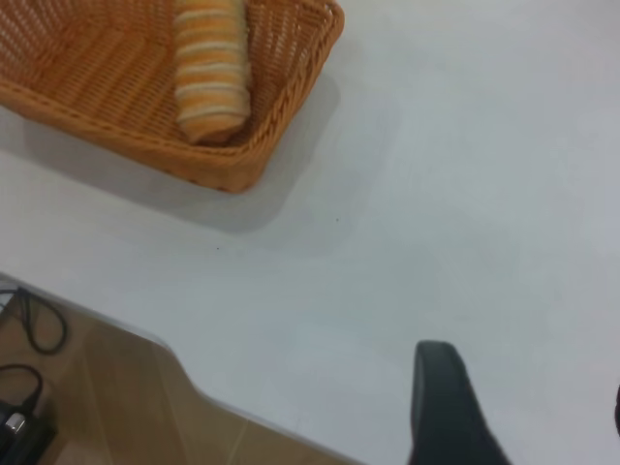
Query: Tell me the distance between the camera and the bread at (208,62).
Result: 483 mm.
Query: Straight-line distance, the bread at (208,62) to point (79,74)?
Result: 145 mm.
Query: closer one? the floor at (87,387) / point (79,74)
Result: Point (79,74).
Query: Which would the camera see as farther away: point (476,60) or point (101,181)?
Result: Point (476,60).
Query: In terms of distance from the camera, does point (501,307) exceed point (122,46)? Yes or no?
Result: No.
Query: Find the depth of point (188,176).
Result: 448 mm.
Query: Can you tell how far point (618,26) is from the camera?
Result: 631 mm.
